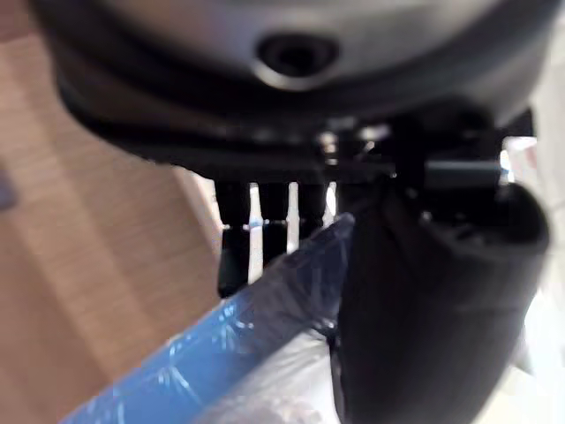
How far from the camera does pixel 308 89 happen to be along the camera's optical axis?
1.81 inches

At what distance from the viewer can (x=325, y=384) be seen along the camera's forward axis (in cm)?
9.2

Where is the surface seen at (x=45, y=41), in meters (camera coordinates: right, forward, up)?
(-0.043, 0.044, 0.033)

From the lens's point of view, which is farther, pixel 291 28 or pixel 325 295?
pixel 325 295

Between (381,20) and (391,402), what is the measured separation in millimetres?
76

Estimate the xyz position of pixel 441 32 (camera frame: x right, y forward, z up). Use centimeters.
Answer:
(2.4, 4.1, 3.1)

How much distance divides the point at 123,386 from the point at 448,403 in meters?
0.087

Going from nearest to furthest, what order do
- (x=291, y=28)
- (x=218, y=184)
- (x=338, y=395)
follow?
1. (x=291, y=28)
2. (x=338, y=395)
3. (x=218, y=184)

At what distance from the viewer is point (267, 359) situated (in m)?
0.084

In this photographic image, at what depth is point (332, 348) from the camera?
0.081 metres

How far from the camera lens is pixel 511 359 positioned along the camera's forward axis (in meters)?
0.054

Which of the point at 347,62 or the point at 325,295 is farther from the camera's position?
the point at 325,295

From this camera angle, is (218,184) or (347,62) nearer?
(347,62)

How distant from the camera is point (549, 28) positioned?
4.1cm

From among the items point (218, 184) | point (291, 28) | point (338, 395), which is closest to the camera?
point (291, 28)

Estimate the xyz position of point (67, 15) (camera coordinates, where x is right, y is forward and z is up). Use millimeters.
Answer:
(-36, 41, 35)

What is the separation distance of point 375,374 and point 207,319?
0.052 meters

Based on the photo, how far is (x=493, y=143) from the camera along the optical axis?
0.161 feet

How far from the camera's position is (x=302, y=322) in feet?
0.282

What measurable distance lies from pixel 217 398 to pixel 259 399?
0.014 metres

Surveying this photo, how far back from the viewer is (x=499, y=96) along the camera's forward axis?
0.153 feet

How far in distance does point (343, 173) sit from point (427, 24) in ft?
0.098

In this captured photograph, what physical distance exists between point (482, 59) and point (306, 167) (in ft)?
0.118
